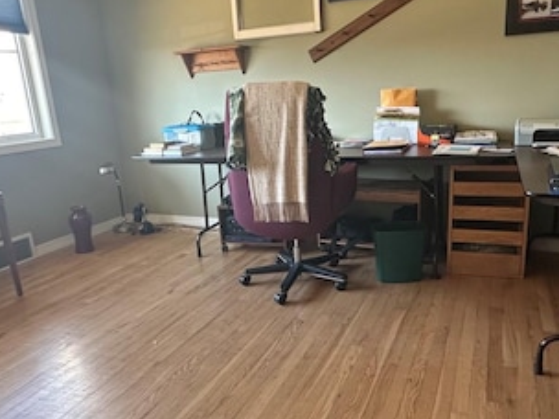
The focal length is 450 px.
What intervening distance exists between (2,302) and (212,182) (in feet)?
5.86

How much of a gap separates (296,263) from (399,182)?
93 cm

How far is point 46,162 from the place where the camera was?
3.73m

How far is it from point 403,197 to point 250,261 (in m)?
1.14

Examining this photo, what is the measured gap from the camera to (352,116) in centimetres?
338

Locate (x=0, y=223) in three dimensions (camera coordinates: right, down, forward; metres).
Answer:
(-1.70, 0.09, 2.90)

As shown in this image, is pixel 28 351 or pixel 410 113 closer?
pixel 28 351

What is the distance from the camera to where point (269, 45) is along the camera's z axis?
11.6 feet

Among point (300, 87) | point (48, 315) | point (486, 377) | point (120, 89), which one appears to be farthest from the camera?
point (120, 89)

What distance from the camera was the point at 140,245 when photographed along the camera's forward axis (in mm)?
3798

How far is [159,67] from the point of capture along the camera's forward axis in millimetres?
4017

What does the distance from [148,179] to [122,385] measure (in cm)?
269

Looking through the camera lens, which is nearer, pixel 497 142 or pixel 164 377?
pixel 164 377

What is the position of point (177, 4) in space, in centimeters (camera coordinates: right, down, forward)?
(-81, -166, 379)

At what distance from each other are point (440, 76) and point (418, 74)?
5.9 inches

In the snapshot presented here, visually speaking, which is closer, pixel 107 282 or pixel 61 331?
pixel 61 331

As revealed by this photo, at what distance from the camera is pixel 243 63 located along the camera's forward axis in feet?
11.9

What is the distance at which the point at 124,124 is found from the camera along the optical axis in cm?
430

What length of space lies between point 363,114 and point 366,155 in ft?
2.27

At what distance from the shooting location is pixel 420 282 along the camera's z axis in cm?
265

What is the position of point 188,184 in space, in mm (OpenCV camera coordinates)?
(-801, -217, 4153)

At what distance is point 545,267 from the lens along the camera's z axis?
271 centimetres

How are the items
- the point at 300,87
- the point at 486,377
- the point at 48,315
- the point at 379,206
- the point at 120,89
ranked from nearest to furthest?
the point at 486,377 → the point at 300,87 → the point at 48,315 → the point at 379,206 → the point at 120,89
